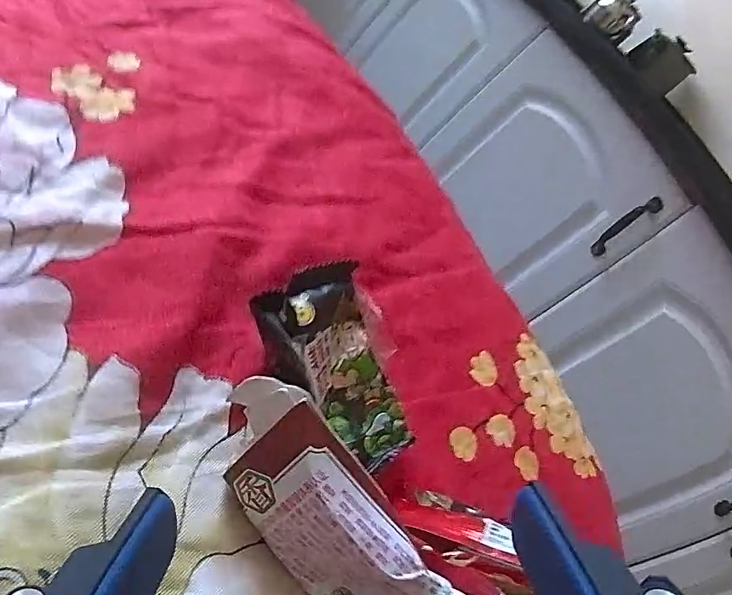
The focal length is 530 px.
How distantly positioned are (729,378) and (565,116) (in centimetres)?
44.8

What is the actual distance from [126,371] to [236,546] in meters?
0.06

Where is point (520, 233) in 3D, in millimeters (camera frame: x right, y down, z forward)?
(240, -103, 792)

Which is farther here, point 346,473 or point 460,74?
point 460,74

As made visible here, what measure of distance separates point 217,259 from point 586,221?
25.48 inches

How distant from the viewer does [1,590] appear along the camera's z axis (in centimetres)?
8.5

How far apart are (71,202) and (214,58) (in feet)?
0.51

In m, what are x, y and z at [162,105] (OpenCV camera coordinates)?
(-0.092, -0.092, 0.220)

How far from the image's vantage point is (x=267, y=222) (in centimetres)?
21.7

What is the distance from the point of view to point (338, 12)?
119.4cm

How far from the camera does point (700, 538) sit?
0.52m

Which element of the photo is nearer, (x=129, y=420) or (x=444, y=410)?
(x=129, y=420)

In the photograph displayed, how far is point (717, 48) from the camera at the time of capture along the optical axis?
985 mm

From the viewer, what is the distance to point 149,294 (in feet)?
0.53

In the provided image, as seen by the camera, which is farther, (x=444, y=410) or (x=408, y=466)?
(x=444, y=410)

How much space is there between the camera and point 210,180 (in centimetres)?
21.0

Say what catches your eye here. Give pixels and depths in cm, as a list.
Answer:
- white carton (381, 583): 12.7 cm

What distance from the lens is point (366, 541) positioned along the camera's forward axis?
128 millimetres
